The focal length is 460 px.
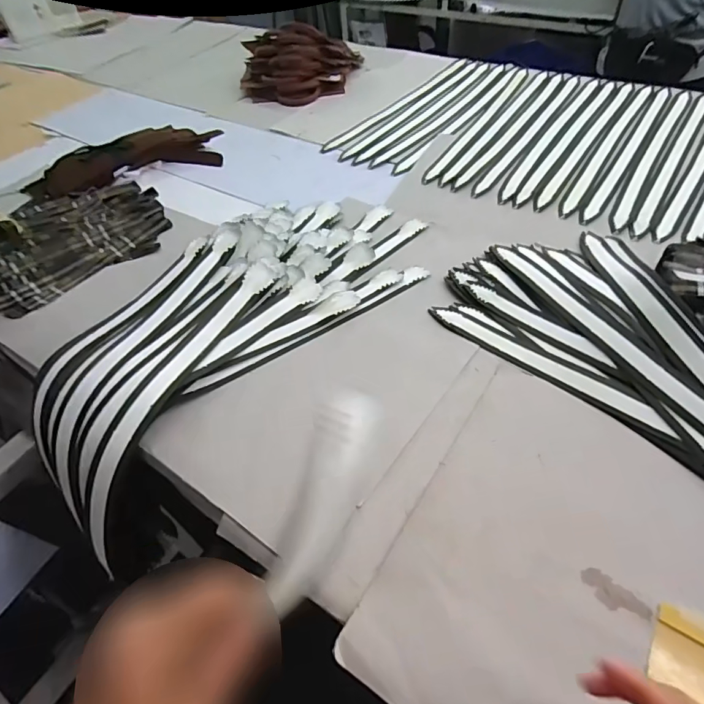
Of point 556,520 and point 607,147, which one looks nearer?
point 556,520

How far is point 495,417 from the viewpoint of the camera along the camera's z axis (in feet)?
1.690

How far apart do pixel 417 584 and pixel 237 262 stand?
1.602ft

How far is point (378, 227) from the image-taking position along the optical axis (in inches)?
31.29

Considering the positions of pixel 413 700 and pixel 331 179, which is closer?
pixel 413 700

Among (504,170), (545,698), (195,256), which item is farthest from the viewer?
(504,170)

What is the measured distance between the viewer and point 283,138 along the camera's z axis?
3.489ft

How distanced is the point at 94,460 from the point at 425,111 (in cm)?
103.3

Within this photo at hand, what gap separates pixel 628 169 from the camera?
86.3cm

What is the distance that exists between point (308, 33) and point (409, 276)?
90.4 centimetres

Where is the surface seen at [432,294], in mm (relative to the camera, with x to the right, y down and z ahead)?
(114, -82, 661)

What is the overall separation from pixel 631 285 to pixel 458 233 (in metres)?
0.276

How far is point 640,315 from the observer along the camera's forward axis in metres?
0.546

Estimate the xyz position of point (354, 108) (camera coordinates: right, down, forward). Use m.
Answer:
(0.007, -0.606, 1.156)

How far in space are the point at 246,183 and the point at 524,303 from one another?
0.609 metres

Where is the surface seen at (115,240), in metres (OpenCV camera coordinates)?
(-0.406, -0.191, 0.797)

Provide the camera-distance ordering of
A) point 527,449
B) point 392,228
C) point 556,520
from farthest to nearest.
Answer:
point 392,228
point 527,449
point 556,520

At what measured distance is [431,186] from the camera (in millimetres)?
882

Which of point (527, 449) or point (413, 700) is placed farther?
point (527, 449)

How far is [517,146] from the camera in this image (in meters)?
0.959

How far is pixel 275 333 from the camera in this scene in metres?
0.620

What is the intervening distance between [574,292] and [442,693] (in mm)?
475

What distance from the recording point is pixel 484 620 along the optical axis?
0.373 metres
